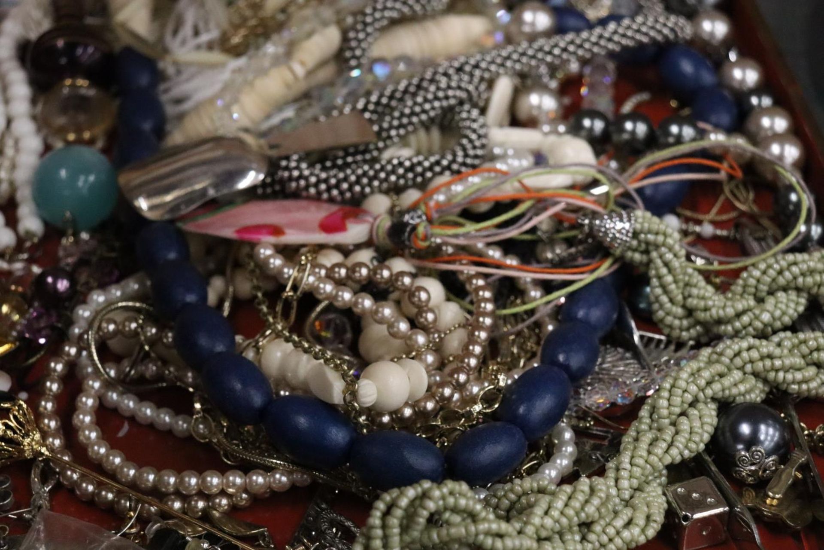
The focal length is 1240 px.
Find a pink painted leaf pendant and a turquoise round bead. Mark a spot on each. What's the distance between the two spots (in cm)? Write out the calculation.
Pink painted leaf pendant: pixel (283, 222), depth ≈ 30.7 cm
Turquoise round bead: pixel (75, 187), depth ≈ 32.0 cm
Difference in the image plane ≈ 5.6 cm
Depth difference = 32.0 - 30.7 = 1.3 cm
Distance = √(difference in the image plane² + depth difference²) = √(5.6² + 1.3²) = 5.7 cm
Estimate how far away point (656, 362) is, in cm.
29.6
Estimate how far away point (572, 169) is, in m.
0.313
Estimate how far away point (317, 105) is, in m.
0.341
